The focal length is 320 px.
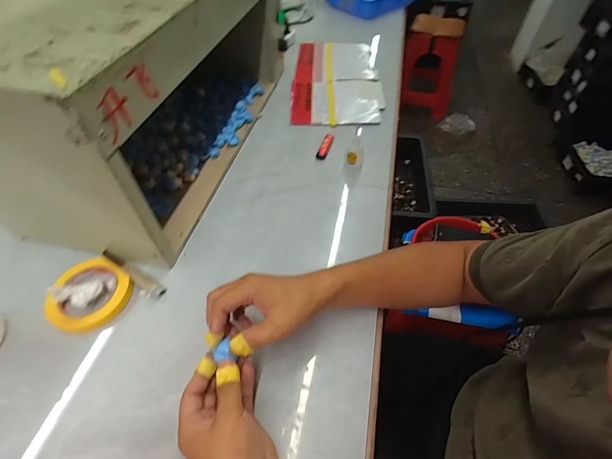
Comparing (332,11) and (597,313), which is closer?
(597,313)

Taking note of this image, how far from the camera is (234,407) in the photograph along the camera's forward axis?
1.028 feet

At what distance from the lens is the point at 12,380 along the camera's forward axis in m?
0.405

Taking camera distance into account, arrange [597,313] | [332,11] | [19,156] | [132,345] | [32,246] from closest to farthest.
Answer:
[597,313] → [19,156] → [132,345] → [32,246] → [332,11]

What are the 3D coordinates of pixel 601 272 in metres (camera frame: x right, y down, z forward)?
(0.245, 0.036, 0.267)

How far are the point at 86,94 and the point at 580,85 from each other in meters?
2.095

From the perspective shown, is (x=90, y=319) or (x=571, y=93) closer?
(x=90, y=319)

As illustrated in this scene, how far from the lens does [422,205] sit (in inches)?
44.76

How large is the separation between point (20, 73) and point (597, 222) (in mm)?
556

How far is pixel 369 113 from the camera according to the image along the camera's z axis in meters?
0.729

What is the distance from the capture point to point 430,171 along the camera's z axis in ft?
5.336

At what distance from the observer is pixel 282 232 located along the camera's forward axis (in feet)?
1.788

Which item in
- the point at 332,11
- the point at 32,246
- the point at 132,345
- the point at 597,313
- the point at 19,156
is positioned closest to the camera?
the point at 597,313

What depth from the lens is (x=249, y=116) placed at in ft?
2.308

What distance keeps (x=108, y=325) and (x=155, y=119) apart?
0.426 m

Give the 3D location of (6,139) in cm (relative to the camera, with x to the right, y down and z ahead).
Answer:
(-31.6, -9.4, 34.0)

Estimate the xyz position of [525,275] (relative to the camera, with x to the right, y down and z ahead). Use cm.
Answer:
(24.1, 5.1, 35.5)

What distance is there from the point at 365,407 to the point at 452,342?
13.22 inches

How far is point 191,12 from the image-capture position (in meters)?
0.437

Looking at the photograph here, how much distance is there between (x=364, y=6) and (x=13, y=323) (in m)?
1.239

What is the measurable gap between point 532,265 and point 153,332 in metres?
0.469

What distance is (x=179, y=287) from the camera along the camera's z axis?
1.562ft

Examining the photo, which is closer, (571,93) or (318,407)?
(318,407)
